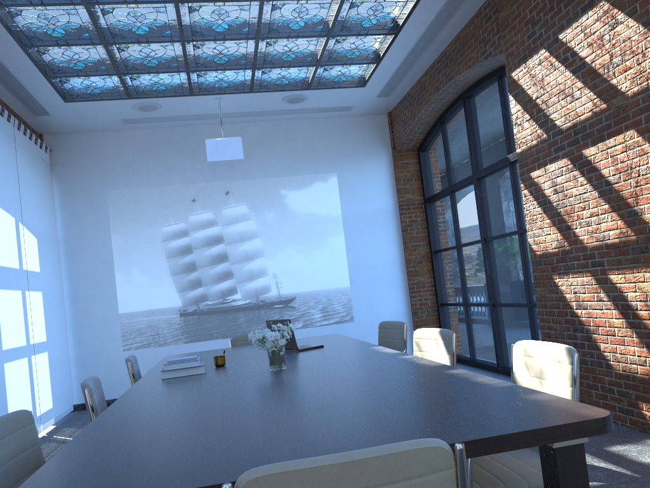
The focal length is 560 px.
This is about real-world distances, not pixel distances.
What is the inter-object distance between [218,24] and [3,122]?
9.34ft

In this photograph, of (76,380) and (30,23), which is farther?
(76,380)

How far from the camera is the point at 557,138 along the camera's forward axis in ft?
15.5

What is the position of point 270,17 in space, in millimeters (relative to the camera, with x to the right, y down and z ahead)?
(-534, -2449, 5537)

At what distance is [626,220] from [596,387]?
141 centimetres

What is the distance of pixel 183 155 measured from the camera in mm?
8476

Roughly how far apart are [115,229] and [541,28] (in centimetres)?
619

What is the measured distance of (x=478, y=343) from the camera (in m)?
7.76

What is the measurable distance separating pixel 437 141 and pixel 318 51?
2.68m

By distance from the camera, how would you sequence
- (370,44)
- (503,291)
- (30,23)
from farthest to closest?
(503,291)
(370,44)
(30,23)

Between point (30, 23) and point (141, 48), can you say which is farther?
point (141, 48)

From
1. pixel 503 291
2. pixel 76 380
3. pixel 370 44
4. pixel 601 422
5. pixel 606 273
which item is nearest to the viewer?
pixel 601 422

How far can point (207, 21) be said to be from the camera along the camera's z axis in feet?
18.0

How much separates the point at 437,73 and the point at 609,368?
424 cm

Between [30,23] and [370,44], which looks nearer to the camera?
[30,23]

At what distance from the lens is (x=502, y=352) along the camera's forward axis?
709 cm

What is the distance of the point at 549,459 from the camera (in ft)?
5.89

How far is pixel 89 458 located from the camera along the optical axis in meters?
1.93

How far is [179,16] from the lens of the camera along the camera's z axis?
17.4ft

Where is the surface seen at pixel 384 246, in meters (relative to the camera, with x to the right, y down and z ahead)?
(0.94, -0.31, 8.92)

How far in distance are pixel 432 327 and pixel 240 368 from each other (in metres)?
5.42

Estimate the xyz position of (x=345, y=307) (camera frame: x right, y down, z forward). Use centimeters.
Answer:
(32, 63, 875)

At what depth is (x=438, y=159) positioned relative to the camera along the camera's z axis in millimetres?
8422
